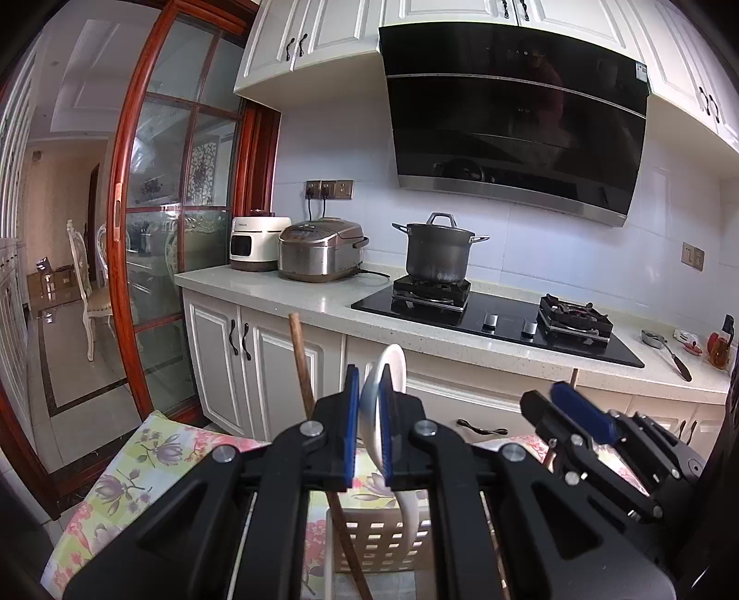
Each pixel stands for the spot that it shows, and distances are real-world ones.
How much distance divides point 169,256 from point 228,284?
490 millimetres

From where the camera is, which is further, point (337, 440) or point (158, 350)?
point (158, 350)

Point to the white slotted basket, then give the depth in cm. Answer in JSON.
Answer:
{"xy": [370, 540], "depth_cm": 14.9}

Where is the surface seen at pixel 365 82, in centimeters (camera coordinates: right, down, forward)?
(-1.1, -89.4, 89.7)

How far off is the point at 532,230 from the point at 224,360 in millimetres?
1263

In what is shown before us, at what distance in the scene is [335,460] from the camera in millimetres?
68

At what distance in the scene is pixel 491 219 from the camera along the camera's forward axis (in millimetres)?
1003

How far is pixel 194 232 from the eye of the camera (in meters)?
1.162

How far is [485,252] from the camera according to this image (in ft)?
3.420

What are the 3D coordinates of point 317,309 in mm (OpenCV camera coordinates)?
(-128, 13, 706)

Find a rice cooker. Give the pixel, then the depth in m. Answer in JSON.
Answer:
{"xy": [319, 252], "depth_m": 0.928}

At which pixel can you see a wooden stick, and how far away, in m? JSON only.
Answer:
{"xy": [305, 369], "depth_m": 0.146}

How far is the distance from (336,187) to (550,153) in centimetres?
91.4

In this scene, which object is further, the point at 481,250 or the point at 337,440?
the point at 481,250

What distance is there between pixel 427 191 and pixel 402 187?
0.380 ft

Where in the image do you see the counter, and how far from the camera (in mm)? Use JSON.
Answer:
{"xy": [324, 305], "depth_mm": 737}

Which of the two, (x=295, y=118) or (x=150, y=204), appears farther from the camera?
(x=295, y=118)

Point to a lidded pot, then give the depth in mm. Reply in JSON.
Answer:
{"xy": [439, 252], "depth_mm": 768}

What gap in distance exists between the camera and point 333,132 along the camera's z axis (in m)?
1.173

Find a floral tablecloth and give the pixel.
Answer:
[139, 466]

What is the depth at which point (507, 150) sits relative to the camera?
0.768 m

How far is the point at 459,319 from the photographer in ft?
2.284

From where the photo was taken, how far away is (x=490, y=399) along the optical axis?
58.2 cm
